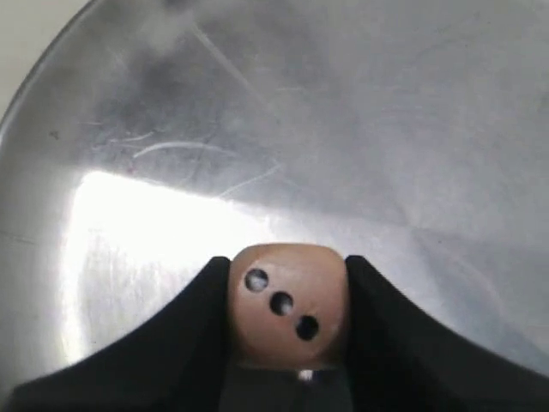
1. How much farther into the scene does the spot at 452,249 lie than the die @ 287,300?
The gap is 33 millimetres.
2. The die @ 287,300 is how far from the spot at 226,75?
It comes to 86 millimetres.
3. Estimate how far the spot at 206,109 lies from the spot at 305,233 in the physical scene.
Close to 55 millimetres.
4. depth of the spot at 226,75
Depth: 150 millimetres.
